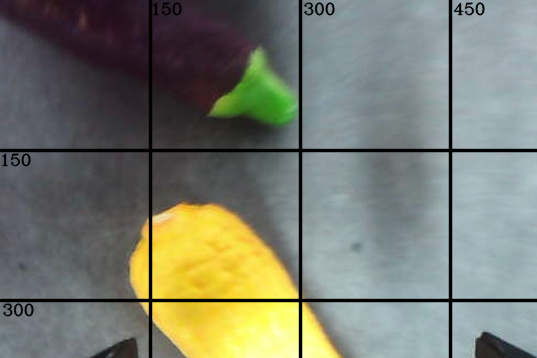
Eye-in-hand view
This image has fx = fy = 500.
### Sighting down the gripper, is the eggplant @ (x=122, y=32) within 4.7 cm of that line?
no

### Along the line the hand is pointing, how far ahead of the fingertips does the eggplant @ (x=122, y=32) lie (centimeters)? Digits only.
5.2

